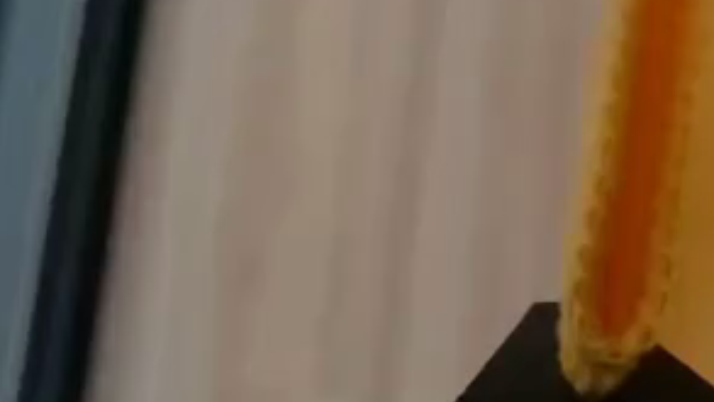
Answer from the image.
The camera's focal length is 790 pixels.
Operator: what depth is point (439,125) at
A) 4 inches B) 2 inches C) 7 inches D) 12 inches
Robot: D)
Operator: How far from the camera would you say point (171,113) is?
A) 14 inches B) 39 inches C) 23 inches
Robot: A)
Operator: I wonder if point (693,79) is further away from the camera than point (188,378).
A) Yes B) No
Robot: B)
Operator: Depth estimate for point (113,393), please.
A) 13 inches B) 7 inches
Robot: A)
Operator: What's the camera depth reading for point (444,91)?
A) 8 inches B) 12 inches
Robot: B)
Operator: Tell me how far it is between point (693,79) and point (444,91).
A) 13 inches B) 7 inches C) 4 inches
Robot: C)
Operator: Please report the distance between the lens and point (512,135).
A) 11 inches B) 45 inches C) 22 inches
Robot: A)
